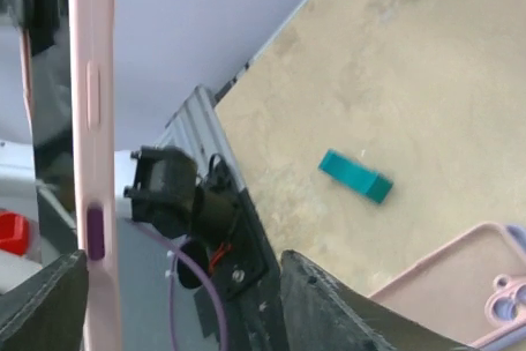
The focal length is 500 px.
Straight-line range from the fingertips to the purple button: 1.3 inches.
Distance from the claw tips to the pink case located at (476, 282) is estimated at 12.2 inches.
